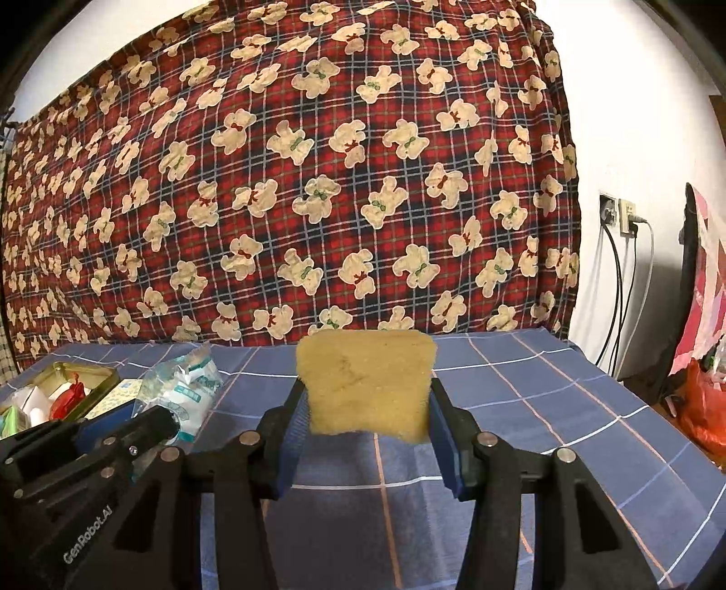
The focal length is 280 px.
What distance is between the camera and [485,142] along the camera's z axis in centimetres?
36.6

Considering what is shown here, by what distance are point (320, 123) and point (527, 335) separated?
1.644 ft

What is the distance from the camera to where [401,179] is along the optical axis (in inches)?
15.69

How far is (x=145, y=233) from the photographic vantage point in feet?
1.173

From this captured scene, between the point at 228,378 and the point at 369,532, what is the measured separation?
0.928ft

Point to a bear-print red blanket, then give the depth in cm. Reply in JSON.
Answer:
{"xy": [295, 182], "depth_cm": 37.8}

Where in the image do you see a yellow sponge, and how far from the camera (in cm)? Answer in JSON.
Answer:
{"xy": [365, 381], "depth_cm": 10.5}

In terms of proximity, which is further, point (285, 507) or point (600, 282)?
point (600, 282)

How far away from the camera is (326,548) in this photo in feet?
0.429

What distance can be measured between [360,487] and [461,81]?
1.917ft

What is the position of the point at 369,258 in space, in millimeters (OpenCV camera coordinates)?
(4, -85, 434)

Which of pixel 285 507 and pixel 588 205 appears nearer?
pixel 285 507

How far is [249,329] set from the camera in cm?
45.6

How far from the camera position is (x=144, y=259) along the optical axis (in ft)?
1.230

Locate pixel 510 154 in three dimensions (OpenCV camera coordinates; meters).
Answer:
(0.258, -0.283, 0.391)

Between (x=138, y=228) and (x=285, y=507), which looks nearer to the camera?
(x=285, y=507)

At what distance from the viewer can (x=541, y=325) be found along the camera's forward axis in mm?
472

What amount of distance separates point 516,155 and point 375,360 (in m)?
0.494

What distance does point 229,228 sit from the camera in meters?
0.386
